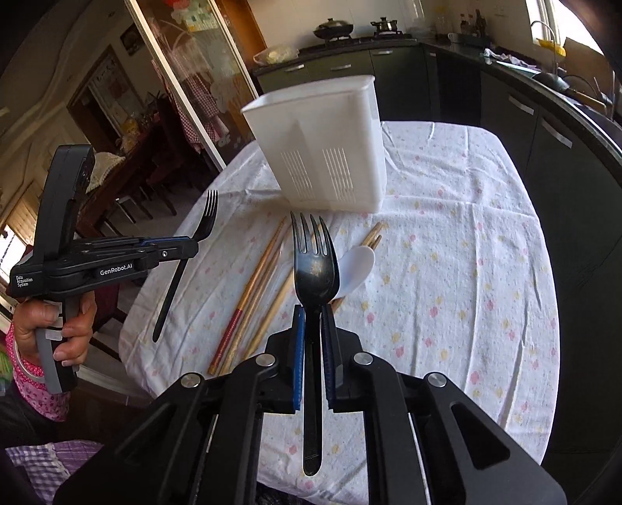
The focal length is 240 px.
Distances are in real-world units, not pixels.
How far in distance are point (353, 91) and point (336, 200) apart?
146 millimetres

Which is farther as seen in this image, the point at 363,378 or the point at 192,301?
the point at 192,301

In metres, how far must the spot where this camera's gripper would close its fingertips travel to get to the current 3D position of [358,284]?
0.107

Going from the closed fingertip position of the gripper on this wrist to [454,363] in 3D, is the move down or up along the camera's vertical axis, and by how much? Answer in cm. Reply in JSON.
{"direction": "down", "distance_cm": 5.5}

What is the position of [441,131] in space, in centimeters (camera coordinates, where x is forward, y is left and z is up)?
(36.5, -25.5, 24.2)

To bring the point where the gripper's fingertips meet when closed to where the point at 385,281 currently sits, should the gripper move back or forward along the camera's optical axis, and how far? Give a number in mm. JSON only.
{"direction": "forward", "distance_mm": 103}

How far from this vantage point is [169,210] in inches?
82.07

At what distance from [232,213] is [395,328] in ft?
1.017

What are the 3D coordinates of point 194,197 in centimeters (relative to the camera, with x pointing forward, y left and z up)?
(204.2, 107.8, 56.6)

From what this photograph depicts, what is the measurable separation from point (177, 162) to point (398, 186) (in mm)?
1913

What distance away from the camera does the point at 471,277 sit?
20.1cm

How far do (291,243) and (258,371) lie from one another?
23.5 cm

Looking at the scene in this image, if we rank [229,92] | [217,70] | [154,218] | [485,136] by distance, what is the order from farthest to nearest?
[154,218] → [229,92] → [217,70] → [485,136]

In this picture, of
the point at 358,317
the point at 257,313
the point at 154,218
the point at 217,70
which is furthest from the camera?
the point at 154,218

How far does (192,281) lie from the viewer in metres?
0.319

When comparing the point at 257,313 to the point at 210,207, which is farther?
the point at 257,313

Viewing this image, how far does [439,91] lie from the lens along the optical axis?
1.109 m

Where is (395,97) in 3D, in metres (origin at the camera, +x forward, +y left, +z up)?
(1.445, -0.660, 1.213)

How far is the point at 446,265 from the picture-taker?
0.719 ft

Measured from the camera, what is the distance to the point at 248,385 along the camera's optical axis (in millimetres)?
67

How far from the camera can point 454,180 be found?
282 millimetres

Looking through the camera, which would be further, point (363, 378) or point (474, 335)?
point (474, 335)

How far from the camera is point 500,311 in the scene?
0.556ft

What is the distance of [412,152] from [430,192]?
11.0 cm

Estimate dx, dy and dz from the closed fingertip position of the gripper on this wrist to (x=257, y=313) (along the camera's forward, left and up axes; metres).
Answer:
(0.126, 0.057, -0.026)

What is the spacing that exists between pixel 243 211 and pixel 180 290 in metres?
0.161

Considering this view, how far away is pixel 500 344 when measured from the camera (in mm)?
153
